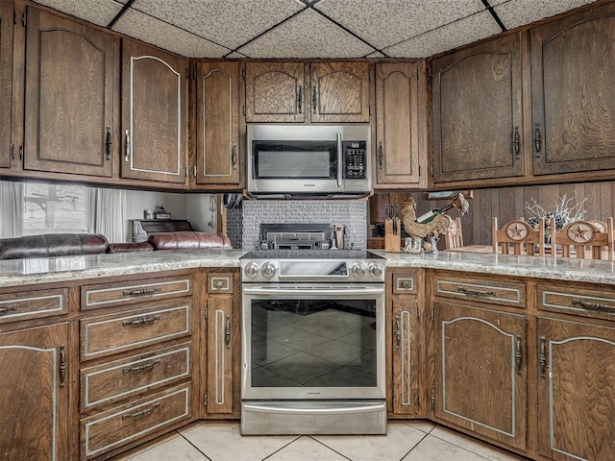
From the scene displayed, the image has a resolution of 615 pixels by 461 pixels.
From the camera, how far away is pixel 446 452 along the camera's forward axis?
5.39ft

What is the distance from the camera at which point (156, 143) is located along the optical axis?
86.4 inches

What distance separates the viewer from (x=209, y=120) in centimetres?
233

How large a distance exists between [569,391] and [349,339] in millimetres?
933

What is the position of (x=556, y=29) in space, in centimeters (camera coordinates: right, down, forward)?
(131, -106, 185)

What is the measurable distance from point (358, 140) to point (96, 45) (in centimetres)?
160

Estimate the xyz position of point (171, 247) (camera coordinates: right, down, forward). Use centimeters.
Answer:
(-109, 13, 280)

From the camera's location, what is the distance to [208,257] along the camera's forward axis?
1.93 metres

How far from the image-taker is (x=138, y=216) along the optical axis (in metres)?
8.15

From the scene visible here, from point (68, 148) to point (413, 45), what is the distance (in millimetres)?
2067

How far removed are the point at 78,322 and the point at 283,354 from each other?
37.1 inches

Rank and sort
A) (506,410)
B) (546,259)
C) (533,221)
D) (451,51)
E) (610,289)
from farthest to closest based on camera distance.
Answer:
(533,221) > (451,51) > (546,259) > (506,410) > (610,289)

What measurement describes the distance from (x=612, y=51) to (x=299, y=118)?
1649 millimetres

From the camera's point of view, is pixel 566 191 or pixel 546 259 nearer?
pixel 546 259

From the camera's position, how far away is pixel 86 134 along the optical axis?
6.31ft

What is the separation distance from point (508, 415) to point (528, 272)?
66cm

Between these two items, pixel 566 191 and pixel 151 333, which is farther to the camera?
pixel 566 191

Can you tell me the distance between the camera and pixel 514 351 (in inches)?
61.4

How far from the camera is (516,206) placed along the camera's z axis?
16.3 ft

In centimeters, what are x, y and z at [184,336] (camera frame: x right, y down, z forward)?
(-64, 55, 182)

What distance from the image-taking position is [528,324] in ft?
4.99

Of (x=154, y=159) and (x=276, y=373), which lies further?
(x=154, y=159)

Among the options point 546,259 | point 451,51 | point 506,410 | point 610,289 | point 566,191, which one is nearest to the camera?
point 610,289
